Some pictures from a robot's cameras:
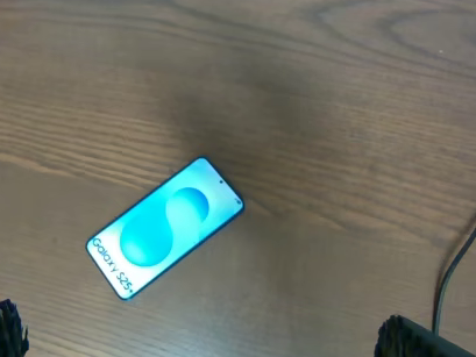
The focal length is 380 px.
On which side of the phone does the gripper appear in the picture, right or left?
right
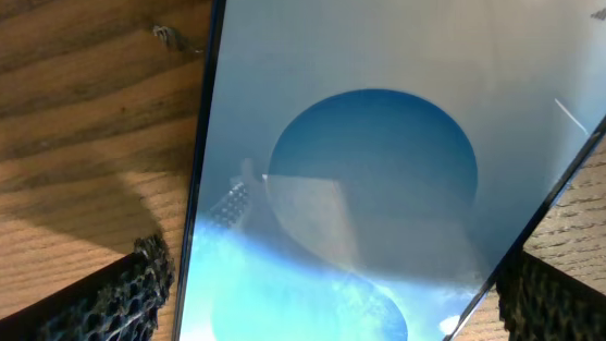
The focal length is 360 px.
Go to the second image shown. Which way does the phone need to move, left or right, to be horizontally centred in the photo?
left
